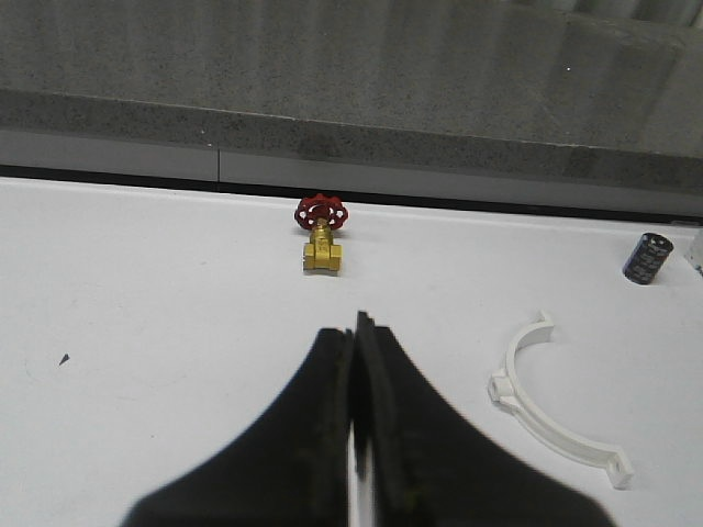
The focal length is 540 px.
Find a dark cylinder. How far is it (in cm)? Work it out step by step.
Pixel: (653, 249)
Opposite edges: (632, 280), (661, 236)
Size in the image = sqrt((661 - 632)**2 + (280 - 236)**2) = 53 px
Actual size ~ 5.1 cm
Distance = focal length * actual size / size in the image = 540 * 5.1 / 53 = 52.0 cm
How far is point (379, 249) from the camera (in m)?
0.537
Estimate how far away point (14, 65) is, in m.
0.537
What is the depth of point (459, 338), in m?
0.455
